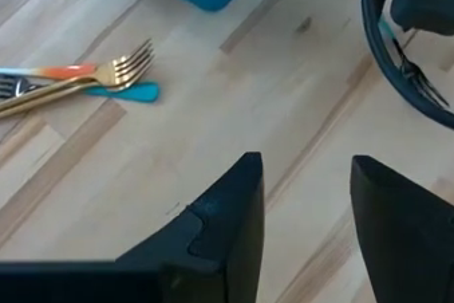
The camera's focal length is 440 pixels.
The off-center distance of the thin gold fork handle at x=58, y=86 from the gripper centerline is 19.8 cm to the left.
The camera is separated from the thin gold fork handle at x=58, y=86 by 38.3 cm.
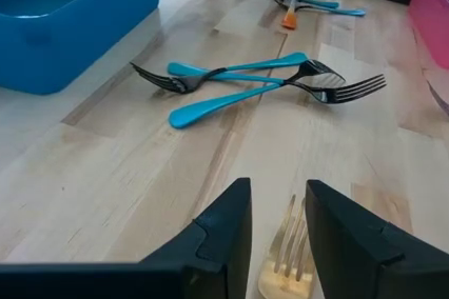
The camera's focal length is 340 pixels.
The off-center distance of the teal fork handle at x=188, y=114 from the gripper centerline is 5.9 cm to the left.
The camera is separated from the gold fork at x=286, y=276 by 18.7 cm.
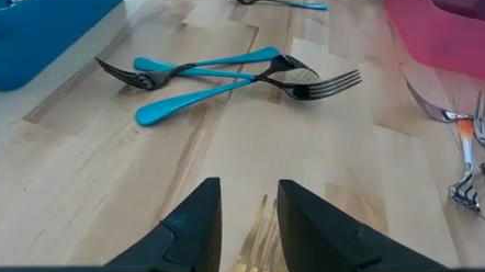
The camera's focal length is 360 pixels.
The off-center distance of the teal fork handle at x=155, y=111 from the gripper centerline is 5.9 cm to the left.
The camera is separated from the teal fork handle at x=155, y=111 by 27.4 cm.
